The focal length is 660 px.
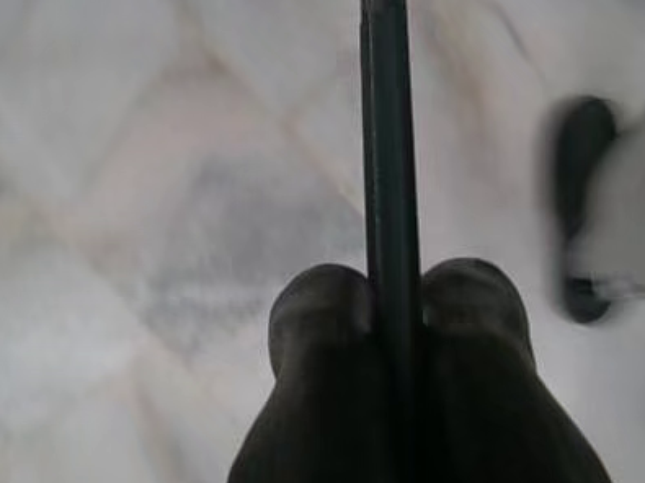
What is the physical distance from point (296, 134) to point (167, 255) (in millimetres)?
171

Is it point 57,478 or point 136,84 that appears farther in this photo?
point 57,478

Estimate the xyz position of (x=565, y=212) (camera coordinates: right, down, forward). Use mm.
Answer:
(204, -23, 547)

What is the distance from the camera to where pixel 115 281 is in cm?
65.0

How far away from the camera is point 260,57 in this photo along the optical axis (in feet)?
1.928

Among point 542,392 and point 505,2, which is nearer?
point 542,392

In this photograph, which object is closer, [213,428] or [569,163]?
[569,163]

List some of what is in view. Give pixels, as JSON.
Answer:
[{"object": "thin dark hanger bar", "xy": [386, 90]}]

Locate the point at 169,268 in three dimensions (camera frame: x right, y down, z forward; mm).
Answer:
(-147, 27, 636)

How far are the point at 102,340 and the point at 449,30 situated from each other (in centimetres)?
44.3

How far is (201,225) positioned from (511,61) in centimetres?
31.3

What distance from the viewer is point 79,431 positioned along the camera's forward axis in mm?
688

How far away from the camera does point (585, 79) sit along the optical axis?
547mm

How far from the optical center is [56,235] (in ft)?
2.150

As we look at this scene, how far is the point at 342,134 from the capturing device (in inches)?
23.07

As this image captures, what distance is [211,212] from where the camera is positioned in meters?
0.620

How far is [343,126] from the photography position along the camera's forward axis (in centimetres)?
58.3

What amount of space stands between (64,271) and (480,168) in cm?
41.5
